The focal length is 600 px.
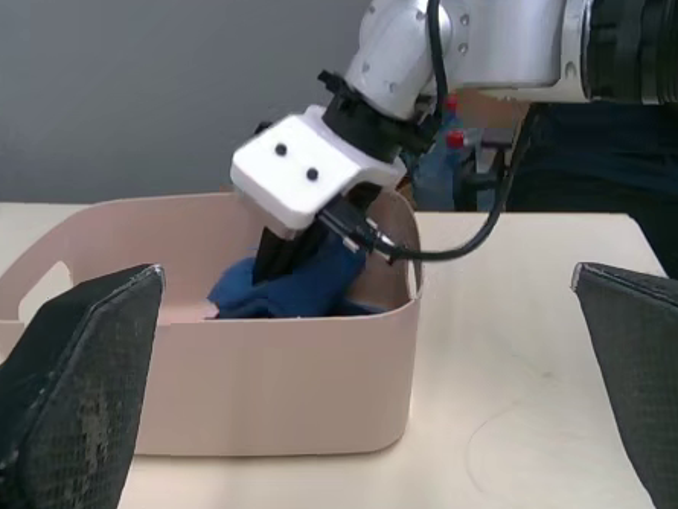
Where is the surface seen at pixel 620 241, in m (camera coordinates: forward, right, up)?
(0.531, 0.243, 0.012)

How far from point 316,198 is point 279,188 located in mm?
18

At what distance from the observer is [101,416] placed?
0.239ft

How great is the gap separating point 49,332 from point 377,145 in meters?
0.27

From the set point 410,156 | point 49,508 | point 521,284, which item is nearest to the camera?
point 49,508

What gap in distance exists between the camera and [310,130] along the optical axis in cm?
30.5

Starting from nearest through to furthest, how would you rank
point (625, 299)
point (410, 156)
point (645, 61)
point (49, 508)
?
point (49, 508), point (625, 299), point (645, 61), point (410, 156)

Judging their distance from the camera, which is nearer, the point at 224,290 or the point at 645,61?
the point at 645,61

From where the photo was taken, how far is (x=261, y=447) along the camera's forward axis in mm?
333

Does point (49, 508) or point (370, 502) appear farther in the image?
point (370, 502)

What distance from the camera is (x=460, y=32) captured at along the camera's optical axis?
0.981ft

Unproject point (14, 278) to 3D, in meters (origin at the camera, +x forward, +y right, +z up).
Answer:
(0.354, -0.194, -0.014)

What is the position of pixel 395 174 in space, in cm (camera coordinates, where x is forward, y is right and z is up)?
(33.3, 3.1, 4.5)

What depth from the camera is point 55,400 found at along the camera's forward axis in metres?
0.06

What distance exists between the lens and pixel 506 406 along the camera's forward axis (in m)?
0.36

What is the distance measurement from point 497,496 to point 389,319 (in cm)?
10.4

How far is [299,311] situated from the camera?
351mm

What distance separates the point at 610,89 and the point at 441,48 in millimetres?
82

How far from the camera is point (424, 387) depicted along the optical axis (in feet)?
1.25

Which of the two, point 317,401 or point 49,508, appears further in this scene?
point 317,401

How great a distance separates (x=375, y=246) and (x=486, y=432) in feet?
0.42

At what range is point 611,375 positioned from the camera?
9.4cm
